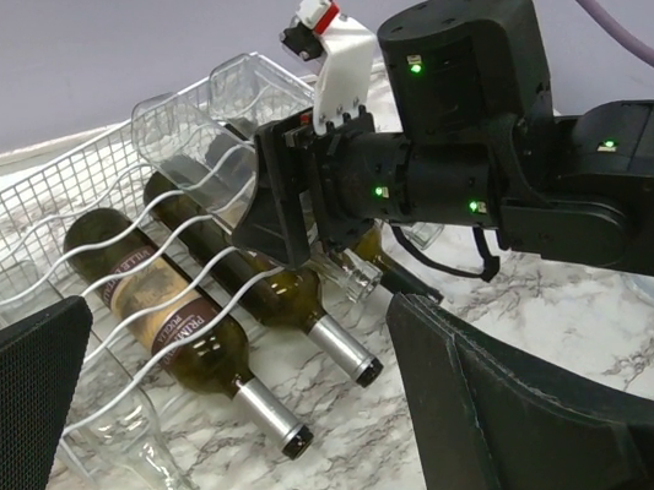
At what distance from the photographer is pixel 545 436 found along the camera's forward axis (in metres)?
0.077

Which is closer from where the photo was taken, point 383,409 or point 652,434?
point 652,434

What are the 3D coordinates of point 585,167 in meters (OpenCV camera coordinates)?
(0.116, -0.036, 0.255)

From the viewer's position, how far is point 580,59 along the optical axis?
0.799 metres

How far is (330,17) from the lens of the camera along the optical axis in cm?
31.8

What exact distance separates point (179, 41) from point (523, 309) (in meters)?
0.504

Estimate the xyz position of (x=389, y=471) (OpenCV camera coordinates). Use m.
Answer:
(0.052, 0.195, 0.468)

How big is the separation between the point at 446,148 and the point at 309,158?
8.4 cm

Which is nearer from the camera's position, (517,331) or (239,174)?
(239,174)

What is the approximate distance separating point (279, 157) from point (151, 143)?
0.195 m

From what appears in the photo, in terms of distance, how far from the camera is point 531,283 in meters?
0.611

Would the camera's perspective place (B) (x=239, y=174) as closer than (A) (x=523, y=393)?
No

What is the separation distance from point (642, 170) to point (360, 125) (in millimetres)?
176

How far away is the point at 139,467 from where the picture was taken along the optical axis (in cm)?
40.5

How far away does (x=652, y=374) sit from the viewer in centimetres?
56.6

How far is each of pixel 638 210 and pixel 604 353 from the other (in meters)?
0.378

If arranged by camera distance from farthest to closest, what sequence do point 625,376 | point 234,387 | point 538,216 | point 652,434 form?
point 625,376 → point 234,387 → point 538,216 → point 652,434

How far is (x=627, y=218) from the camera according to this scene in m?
0.249

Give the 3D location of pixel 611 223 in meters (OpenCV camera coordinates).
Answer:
(0.123, -0.009, 0.245)

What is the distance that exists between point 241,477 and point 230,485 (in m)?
0.011

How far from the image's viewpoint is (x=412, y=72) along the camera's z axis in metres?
0.262

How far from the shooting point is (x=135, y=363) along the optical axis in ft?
1.591

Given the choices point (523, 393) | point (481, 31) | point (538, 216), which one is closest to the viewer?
point (523, 393)
